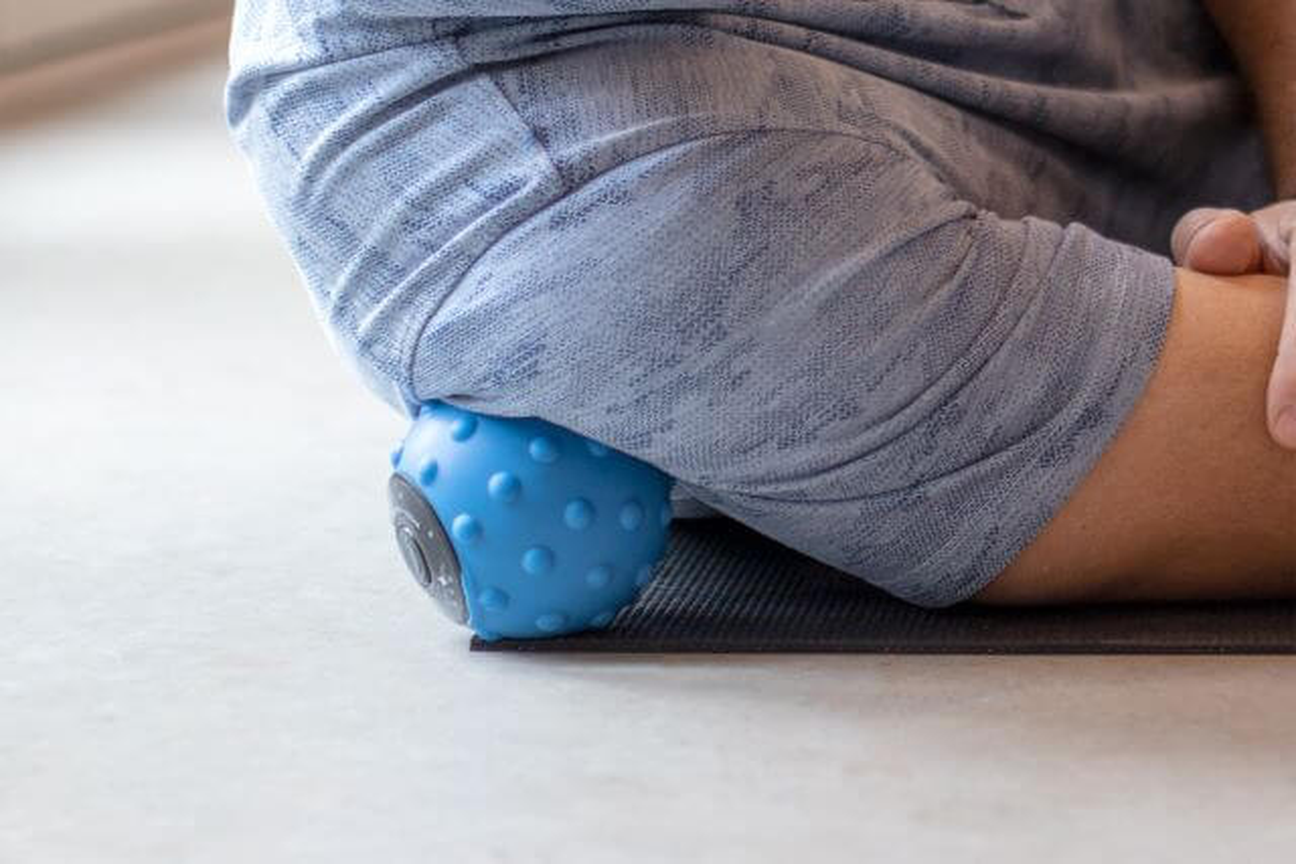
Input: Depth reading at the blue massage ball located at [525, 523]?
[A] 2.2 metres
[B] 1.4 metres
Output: [B]
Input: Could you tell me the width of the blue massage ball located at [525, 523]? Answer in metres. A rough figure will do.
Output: 0.1 metres
